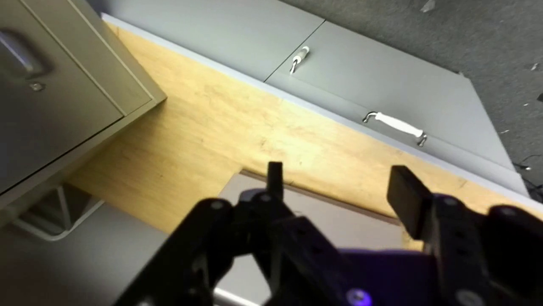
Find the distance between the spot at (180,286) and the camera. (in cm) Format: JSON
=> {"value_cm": 8.4}
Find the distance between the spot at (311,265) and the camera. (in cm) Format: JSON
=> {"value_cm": 8.3}
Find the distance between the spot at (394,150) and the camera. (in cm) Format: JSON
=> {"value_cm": 64.4}
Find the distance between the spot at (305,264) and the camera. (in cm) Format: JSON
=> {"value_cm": 8.3}
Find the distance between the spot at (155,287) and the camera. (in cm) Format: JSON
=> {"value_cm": 8.2}
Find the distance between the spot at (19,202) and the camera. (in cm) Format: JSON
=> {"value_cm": 44.8}
